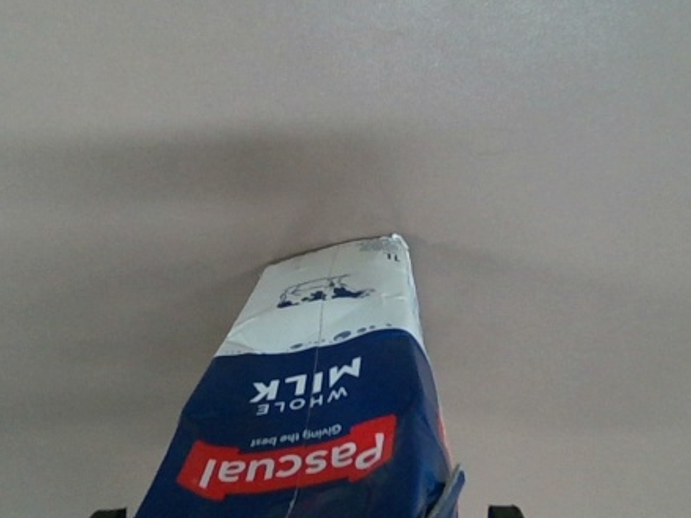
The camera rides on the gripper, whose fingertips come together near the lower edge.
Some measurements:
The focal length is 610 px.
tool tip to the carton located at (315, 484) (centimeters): 2.8
